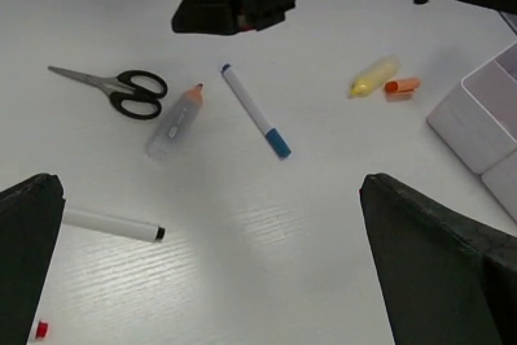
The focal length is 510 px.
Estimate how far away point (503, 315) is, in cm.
7.4
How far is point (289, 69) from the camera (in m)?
0.59
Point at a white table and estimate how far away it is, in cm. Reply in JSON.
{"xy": [331, 250], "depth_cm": 47.0}
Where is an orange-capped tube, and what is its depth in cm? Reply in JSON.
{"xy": [175, 121], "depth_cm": 48.7}
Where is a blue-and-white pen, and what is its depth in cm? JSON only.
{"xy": [255, 110], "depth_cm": 53.2}
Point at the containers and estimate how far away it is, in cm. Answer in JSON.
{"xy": [485, 134], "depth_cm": 55.5}
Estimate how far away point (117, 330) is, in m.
0.38
